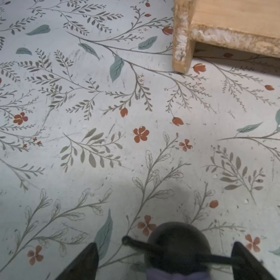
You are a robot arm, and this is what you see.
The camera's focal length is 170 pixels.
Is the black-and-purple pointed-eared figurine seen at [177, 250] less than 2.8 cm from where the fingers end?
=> yes
